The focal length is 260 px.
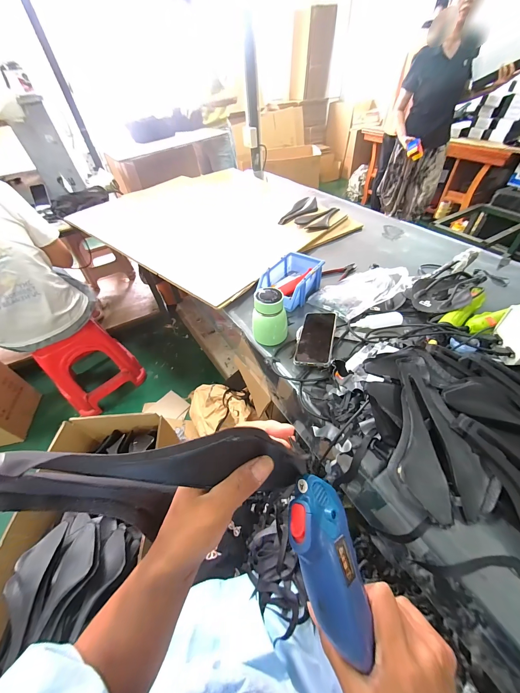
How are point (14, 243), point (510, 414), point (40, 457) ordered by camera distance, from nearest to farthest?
point (40, 457) < point (510, 414) < point (14, 243)

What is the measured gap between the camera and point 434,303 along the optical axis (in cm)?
62.0

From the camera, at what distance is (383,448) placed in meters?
0.431

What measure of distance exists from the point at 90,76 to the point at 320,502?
2.414m

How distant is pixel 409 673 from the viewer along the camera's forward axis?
172 millimetres

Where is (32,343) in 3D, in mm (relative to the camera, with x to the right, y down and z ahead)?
(-971, -12, 1091)

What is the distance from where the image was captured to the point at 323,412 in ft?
1.568

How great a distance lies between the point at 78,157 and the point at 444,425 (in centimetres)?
238.6

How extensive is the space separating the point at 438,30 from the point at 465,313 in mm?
2146

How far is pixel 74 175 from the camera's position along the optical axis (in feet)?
5.085

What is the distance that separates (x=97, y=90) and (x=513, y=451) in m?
2.489

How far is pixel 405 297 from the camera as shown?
655 mm

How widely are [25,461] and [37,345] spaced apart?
127.5 cm

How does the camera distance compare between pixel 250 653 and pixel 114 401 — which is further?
pixel 114 401

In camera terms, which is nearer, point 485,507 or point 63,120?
point 485,507

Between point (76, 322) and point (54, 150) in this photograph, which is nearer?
point (76, 322)

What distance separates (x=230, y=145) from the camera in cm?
211.0

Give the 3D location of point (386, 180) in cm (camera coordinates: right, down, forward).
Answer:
(109.6, -144.0, 221.9)

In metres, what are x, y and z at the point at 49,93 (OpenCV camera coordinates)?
(-1.204, -1.448, 1.462)

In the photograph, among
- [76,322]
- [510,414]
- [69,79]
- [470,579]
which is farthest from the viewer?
[69,79]

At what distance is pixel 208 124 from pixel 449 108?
171.1 cm

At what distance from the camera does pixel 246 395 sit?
1057mm

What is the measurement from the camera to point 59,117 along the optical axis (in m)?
1.541
